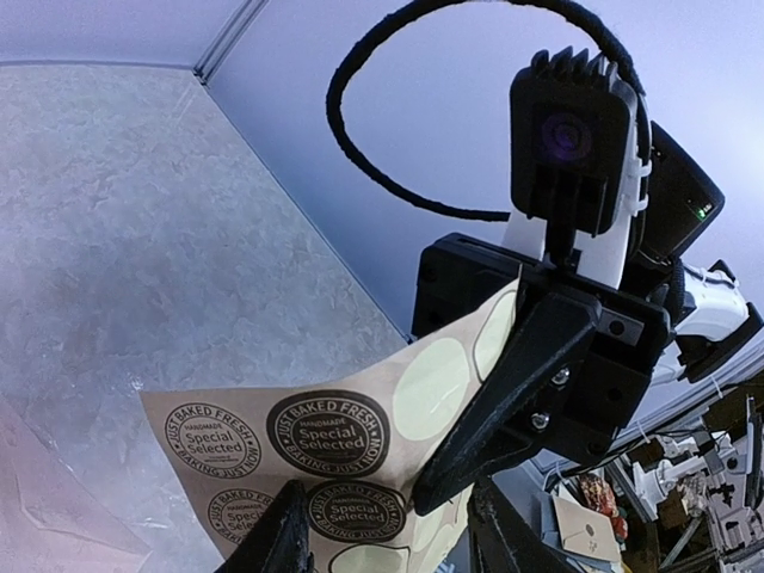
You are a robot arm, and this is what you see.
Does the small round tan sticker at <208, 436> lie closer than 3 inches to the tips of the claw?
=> yes
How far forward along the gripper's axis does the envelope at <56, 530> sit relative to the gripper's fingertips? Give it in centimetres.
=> approx. 3.8 centimetres
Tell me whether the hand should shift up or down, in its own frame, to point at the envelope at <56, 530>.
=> down
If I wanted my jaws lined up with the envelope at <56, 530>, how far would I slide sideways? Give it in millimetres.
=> left 222 millimetres
